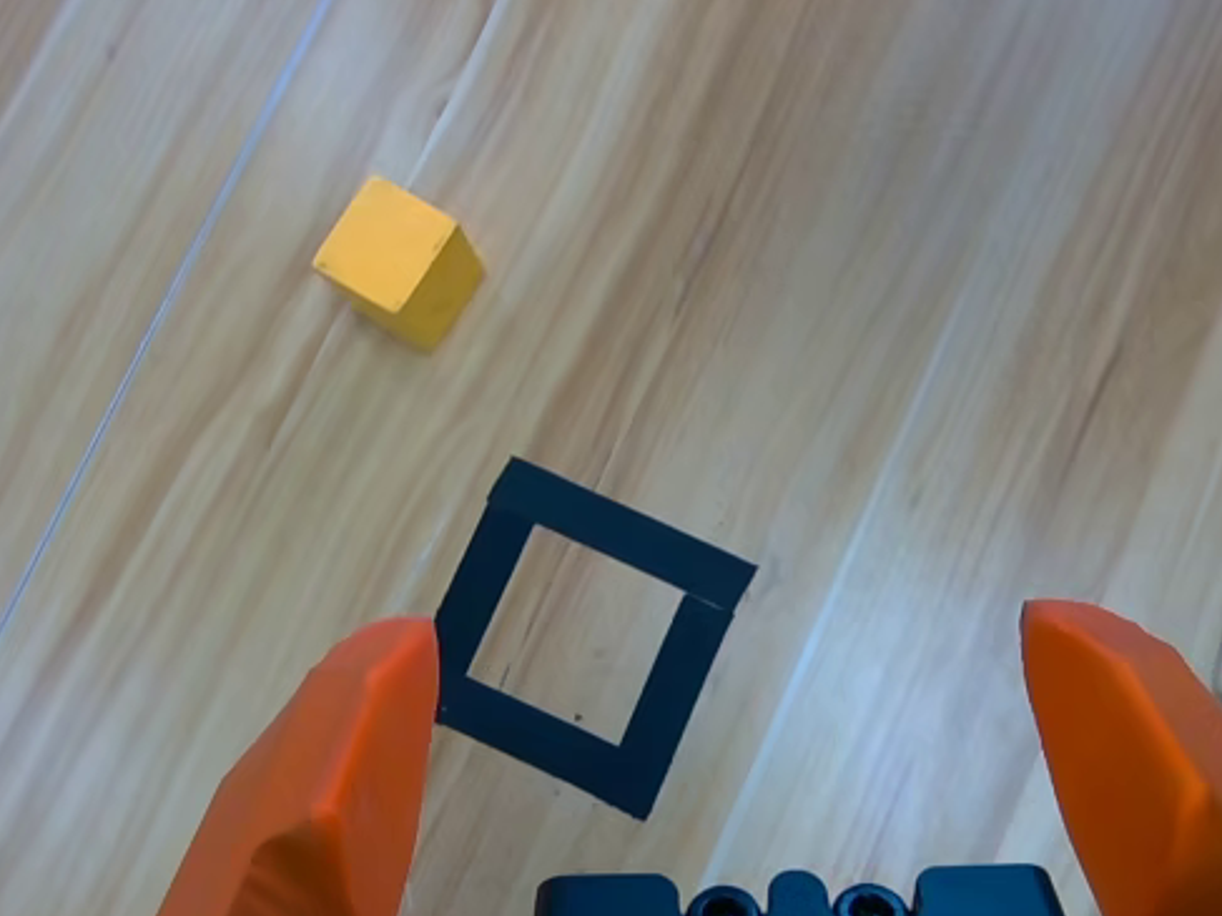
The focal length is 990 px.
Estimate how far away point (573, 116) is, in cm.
39.1
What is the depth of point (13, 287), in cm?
39.4
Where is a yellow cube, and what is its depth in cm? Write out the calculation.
Location: (397, 254)
Edges: (338, 220), (466, 304)
Span in the image = √((466 − 338)² + (304 − 220)²) = 153 px
Physical span ≈ 5.3 cm
Depth = focal length × physical span / span in the image = 990 × 5.3 / 153 = 34.3 cm
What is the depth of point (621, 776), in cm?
36.0
